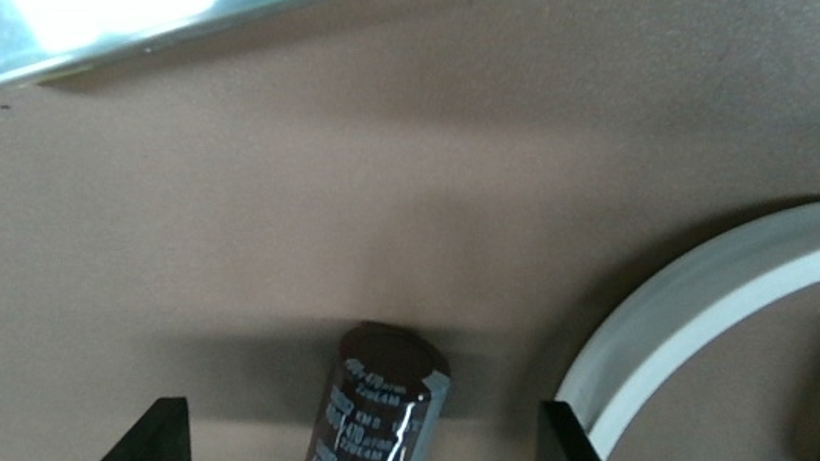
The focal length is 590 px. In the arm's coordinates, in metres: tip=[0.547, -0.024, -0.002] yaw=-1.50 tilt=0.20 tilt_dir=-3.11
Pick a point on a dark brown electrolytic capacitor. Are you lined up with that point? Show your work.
Dark brown electrolytic capacitor: pixel (387, 390)
Where the gripper would land: (363, 433)
Offset right in the image ≈ 0.008 m
Offset up in the image ≈ 0.028 m
Image right, in the arm's axes = (cos(yaw), sin(yaw)) = (cos(-1.50), sin(-1.50)) = (0.071, -0.997)
Image up, in the arm's axes = (-sin(yaw), cos(yaw)) = (0.997, 0.071)
Move = offset right · image right + offset up · image up = 0.008 · (0.071, -0.997) + 0.028 · (0.997, 0.071) = (0.028, -0.006) m
Target = tip + move = (0.547, -0.024) + (0.028, -0.006) = (0.575, -0.030) m
Distance to move = √(0.028² + (-0.006)²) = 0.029 m
Lined up (within 0.02 m)? 0.029 ≥ 0.02, so no
